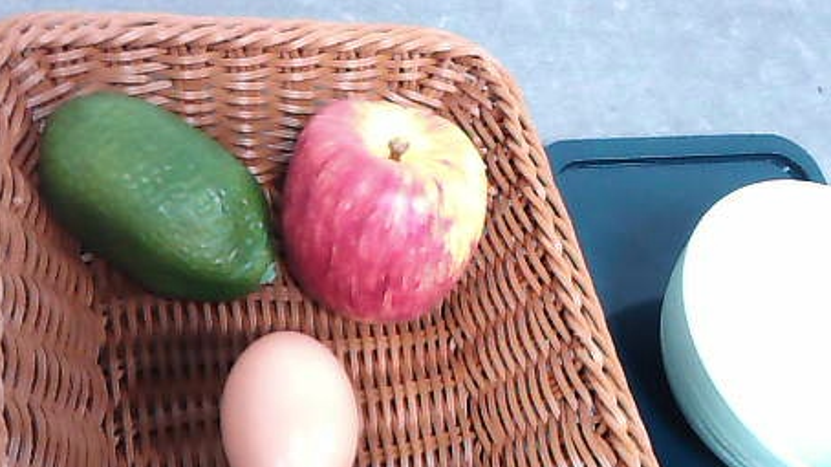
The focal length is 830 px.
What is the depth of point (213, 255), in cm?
27.1
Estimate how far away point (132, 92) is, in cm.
29.9
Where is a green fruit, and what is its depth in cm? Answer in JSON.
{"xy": [138, 184], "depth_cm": 26.0}
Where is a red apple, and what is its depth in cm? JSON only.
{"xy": [385, 184], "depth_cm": 26.1}
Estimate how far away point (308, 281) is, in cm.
29.1
